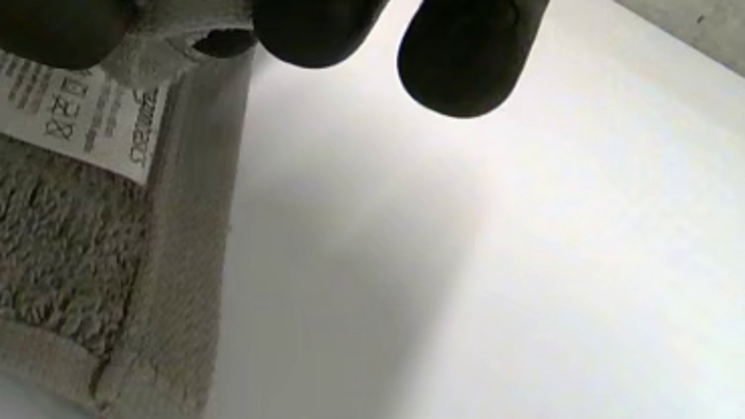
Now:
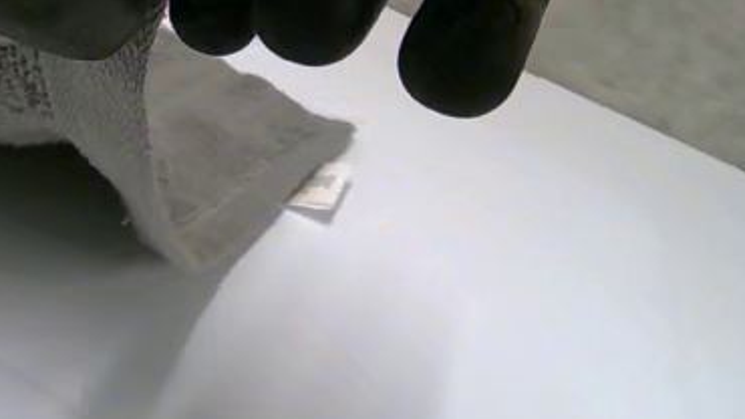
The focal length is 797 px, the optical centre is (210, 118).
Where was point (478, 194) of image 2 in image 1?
[716, 212]
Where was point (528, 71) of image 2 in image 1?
[733, 69]
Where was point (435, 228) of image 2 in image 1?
[676, 252]
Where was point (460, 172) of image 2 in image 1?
[686, 178]
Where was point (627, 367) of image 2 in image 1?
out of view
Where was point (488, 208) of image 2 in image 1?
[734, 234]
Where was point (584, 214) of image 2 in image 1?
out of view
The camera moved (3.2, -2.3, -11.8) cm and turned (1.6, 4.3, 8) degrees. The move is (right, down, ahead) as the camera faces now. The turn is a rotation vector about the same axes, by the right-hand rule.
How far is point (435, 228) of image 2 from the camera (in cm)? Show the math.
In image 1: (676, 252)
Lens distortion: small
Without the rotation = (676, 252) rotated by (-1.6, -4.3, -8) degrees = (616, 209)
Parallax in x = 616 - 435 = 181 px
Pixels from centre = 616 - 210 = 406 px
Depth = (focal length * move right - pixels from centre * move ahead) / parallax = (797 * 3.2 - 406 * (-11.8)) / 181 = (2550.4 - (-4790.8)) / 181 = 7341.2 / 181 = 40.6 cm
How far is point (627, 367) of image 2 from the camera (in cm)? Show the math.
In image 1: out of view, so can't triangulate
Depth by eye ~ 34.3 cm
